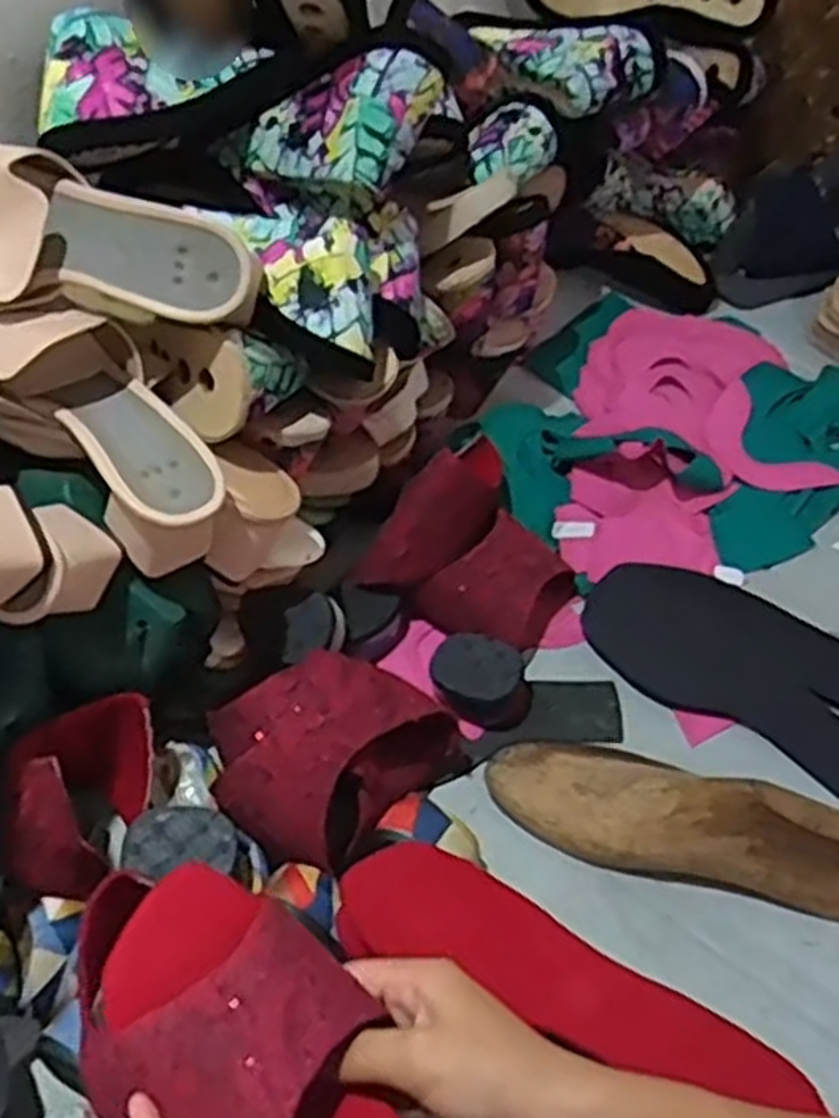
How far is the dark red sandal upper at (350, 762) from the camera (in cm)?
62.4
